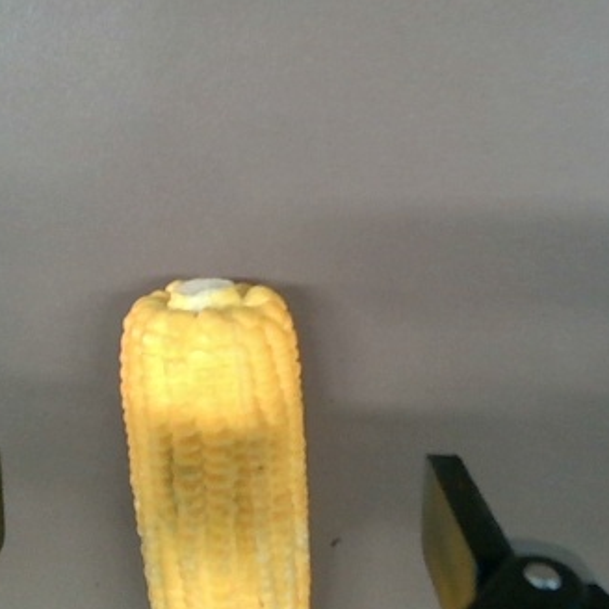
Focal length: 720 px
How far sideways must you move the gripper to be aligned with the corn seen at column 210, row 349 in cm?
0.3 to the left

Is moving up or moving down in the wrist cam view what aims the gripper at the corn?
up

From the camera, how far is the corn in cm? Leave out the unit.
18.8

